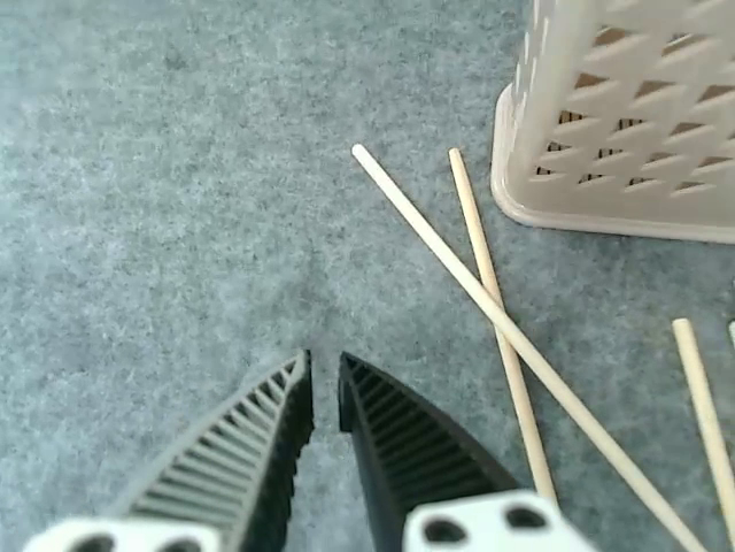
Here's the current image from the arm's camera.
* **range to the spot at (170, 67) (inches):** 9.8
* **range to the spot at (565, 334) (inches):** 7.4
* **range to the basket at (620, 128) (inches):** 5.9
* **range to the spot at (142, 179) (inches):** 9.0
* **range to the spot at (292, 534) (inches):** 6.9
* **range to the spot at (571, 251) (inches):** 7.8
